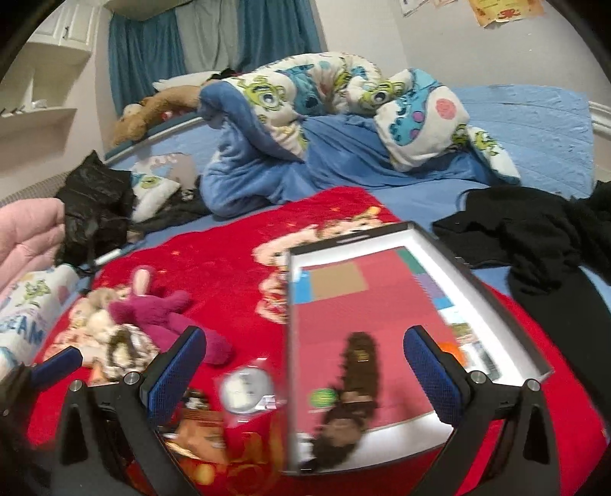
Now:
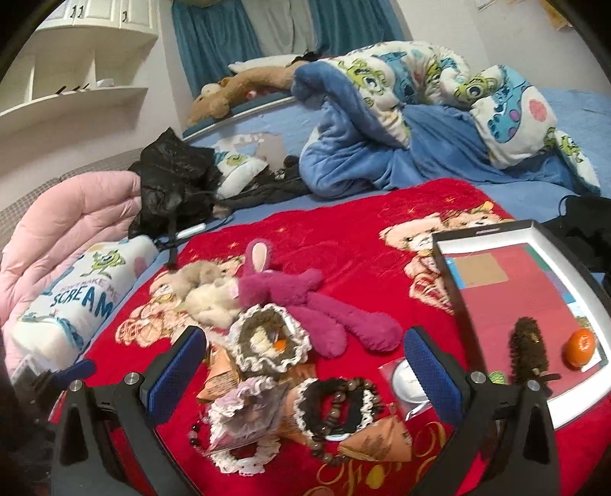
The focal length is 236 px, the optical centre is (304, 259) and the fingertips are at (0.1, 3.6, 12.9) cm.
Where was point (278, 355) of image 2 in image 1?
[126, 365]
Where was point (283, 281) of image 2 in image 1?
[147, 303]
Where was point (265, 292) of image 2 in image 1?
[130, 313]
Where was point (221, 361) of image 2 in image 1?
[96, 371]
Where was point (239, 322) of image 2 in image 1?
[107, 340]
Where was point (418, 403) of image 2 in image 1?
[239, 413]
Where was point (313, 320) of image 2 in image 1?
[162, 337]
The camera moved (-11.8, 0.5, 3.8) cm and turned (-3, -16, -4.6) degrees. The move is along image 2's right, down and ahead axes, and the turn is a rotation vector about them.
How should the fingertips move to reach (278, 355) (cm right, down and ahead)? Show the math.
In image 1: (126, 365)
Lens distortion: too large to triangulate
Estimated depth ~ 19.0 cm
Right of the camera ~ -2.3 cm
Down from the camera ~ 8.3 cm
From the fingertips = (right, down, depth) - fingertips = (-2.3, 8.3, 19.0) - (0.1, 3.6, 12.9) = (-2.4, 4.7, 6.1) cm
Would the fingertips close on that exact spot? no
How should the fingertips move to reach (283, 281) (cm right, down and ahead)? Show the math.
In image 1: (147, 303)
Lens distortion: too large to triangulate
Estimated depth ~ 29.2 cm
Right of the camera = (x - centre x) * depth / focal length = (283 - 304) * 29.2 / 236 = -2.6 cm
Down from the camera = (y - centre y) * depth / focal length = (281 - 259) * 29.2 / 236 = 2.7 cm
From the fingertips = (right, down, depth) - fingertips = (-2.6, 2.7, 29.2) - (0.1, 3.6, 12.9) = (-2.7, -0.9, 16.3) cm
Would the fingertips close on that exact spot? no
